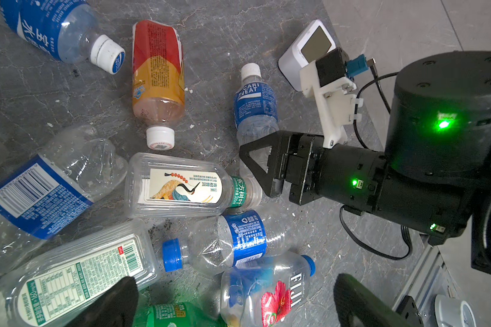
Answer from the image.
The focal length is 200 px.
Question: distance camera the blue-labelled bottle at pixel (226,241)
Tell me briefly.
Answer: Measured from the camera, the blue-labelled bottle at pixel (226,241) is 8.7 inches away.

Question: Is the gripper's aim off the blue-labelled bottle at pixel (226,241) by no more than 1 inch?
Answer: no

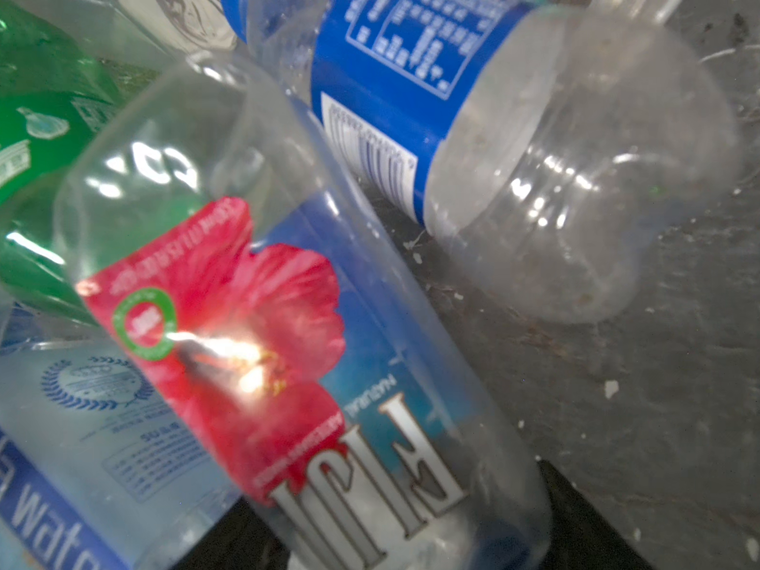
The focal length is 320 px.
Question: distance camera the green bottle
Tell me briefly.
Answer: Measured from the camera, the green bottle is 3.9 inches away.

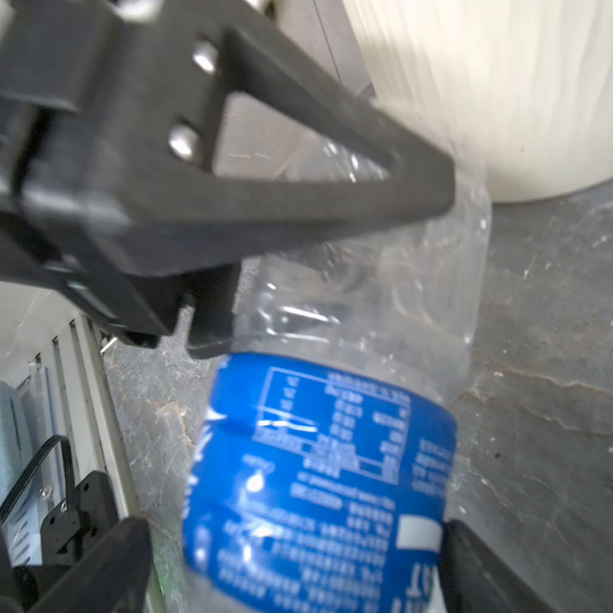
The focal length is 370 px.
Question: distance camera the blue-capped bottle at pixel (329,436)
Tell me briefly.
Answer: Measured from the camera, the blue-capped bottle at pixel (329,436) is 3.0 inches away.

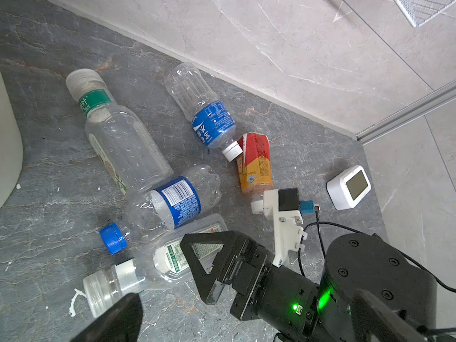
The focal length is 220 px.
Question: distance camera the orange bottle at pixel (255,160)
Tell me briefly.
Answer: Measured from the camera, the orange bottle at pixel (255,160) is 14.8 inches away.

